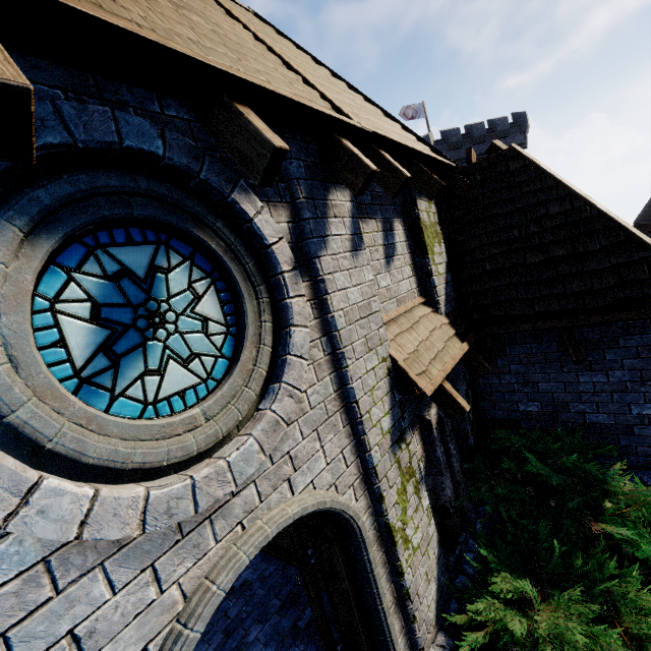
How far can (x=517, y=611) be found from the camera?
3570 millimetres

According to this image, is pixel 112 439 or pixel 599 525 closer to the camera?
pixel 112 439

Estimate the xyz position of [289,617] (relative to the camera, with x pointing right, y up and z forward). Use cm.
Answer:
(-52, -418, 466)

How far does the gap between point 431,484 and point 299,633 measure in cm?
268

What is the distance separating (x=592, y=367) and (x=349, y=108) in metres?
5.51

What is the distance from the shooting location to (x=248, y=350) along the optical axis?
105 inches

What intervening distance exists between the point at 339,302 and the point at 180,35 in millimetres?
2311

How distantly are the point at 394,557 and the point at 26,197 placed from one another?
4305 millimetres

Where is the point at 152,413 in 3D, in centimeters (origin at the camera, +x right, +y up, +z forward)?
(-114, -58, 214)

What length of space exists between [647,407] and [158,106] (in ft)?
24.1

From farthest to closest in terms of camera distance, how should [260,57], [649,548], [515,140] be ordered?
[515,140] → [649,548] → [260,57]

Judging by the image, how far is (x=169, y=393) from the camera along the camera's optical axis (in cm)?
224

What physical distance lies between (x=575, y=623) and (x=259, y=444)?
378cm

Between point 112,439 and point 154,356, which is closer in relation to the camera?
point 112,439

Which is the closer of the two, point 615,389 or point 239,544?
point 239,544

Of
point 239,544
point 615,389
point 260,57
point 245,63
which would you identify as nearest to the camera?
point 239,544

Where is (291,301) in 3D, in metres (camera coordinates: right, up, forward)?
(-0.30, 0.21, 2.87)

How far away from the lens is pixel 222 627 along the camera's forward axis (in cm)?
479

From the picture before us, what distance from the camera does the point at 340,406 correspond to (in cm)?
326

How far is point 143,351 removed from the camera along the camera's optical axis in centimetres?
215

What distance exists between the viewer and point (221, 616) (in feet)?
16.3

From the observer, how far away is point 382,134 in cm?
371

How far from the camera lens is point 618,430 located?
5391 millimetres
